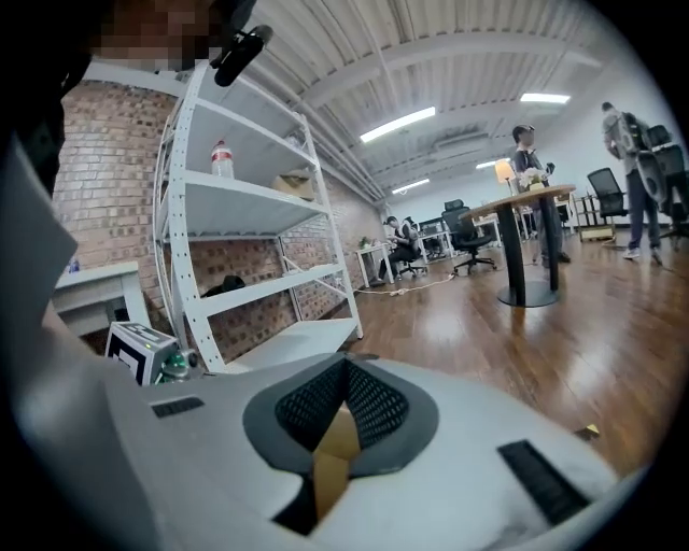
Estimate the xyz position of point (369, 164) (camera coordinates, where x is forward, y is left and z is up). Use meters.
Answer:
(3.707, -0.657, 2.764)

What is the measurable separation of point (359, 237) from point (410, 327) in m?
2.606

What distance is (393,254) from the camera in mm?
3002

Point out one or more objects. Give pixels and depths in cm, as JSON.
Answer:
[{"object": "white shelf rack", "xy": [258, 196], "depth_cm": 61.6}]

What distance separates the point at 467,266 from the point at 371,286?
5.607 feet

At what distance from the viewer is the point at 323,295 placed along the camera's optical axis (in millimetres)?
1921

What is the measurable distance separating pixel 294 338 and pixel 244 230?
0.849 meters

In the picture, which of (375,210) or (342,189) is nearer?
(342,189)

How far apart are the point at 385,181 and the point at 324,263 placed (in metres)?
3.897

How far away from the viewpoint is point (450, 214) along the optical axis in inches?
89.22

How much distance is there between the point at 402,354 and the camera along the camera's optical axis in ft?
2.844

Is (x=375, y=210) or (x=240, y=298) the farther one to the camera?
(x=375, y=210)

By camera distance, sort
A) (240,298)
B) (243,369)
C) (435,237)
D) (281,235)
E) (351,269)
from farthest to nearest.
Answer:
1. (435,237)
2. (351,269)
3. (281,235)
4. (243,369)
5. (240,298)

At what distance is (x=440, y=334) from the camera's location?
0.933 m

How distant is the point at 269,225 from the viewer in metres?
1.108

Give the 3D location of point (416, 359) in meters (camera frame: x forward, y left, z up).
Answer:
(0.782, -0.392, -0.482)

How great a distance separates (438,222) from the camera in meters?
4.609

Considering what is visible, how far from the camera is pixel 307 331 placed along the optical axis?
1150 millimetres
